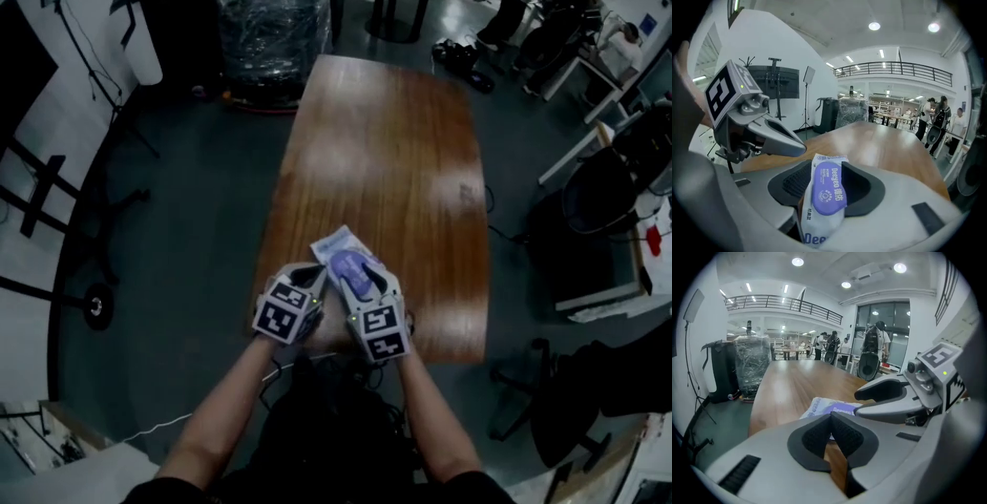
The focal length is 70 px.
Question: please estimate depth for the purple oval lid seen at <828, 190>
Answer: Around 0.11 meters.

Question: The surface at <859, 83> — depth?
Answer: Around 3.65 meters.

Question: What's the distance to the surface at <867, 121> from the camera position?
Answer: Around 1.48 meters.

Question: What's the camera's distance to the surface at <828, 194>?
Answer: Around 0.10 meters.

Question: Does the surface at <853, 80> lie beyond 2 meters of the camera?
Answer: Yes.

